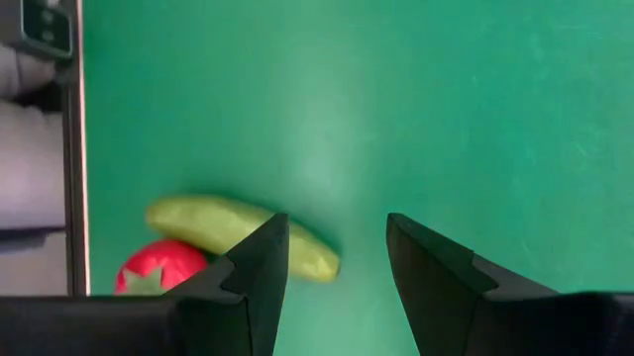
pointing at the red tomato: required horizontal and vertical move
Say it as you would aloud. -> Left five inches, down three inches
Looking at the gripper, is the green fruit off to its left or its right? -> Left
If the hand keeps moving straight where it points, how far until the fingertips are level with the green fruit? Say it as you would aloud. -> Five inches
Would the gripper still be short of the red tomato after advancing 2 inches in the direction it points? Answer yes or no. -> Yes
